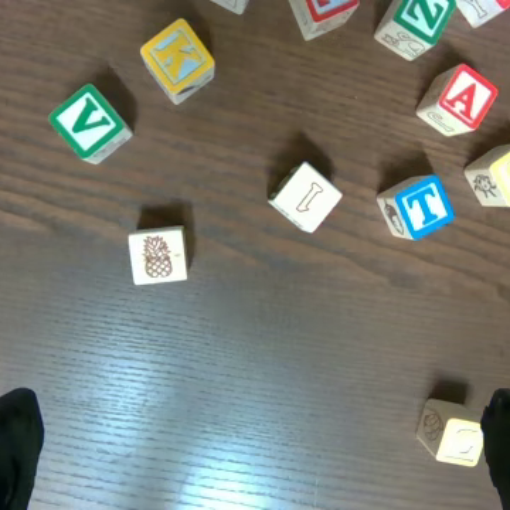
If you cut the photo in half but wanted to keep the yellow-topped cube near column 177, row 58, which half would you throw away, right or left?
right
If a banner gradually covered the image from the top down, which of the yellow-topped cube near column 177, row 58 or the pineapple block near column 159, row 242 would be hidden first?
the yellow-topped cube
